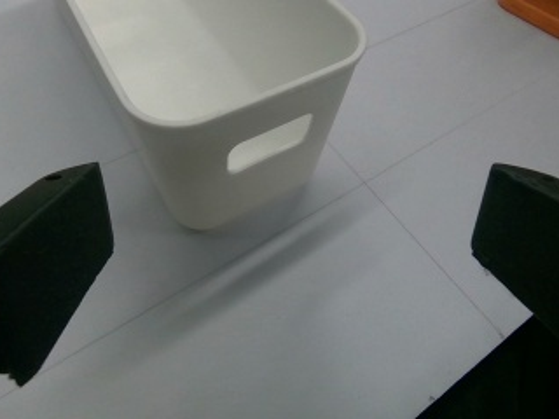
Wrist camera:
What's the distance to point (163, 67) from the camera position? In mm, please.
about 263mm

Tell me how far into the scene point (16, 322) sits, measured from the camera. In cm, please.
about 6.1cm

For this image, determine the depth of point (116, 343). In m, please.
about 0.175m

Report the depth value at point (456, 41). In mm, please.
about 301mm

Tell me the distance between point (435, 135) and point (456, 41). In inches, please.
about 4.1in

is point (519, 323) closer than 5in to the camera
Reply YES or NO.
NO

